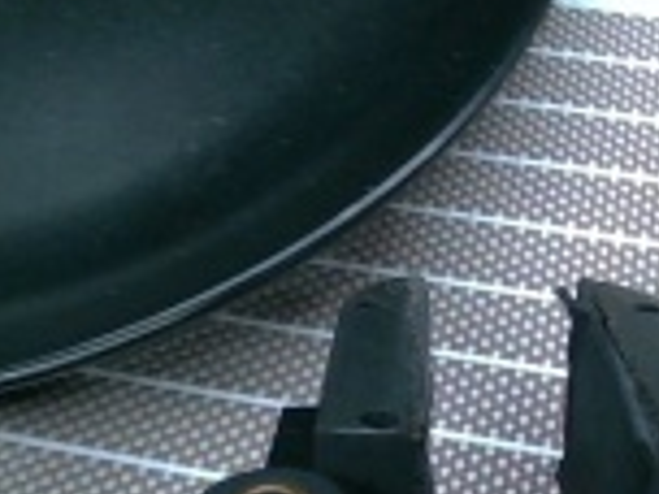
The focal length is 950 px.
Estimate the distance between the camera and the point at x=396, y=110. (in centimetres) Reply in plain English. Around 14.5 centimeters.
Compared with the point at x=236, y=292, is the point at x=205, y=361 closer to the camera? No
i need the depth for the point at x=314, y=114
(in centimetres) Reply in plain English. That's 15.6 centimeters.
